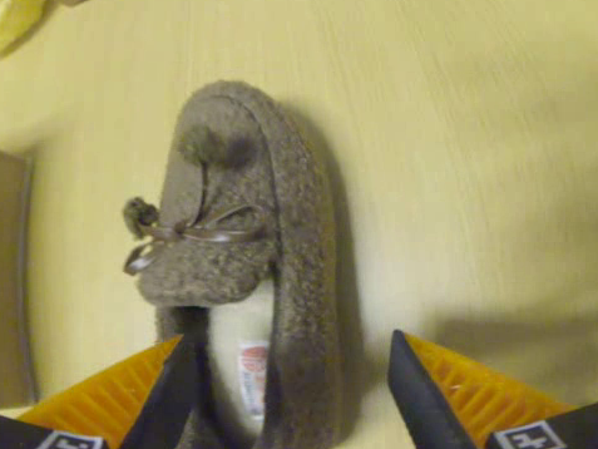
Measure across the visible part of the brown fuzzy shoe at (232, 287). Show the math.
Actual span ≈ 8.2 cm
Opposite edges: (140, 292), (332, 282)
Span in pixels = √((332 - 140)² + (292 - 282)²) = 192 px
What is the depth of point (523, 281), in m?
0.18
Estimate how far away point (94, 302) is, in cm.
26.9
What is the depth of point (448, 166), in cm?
21.1
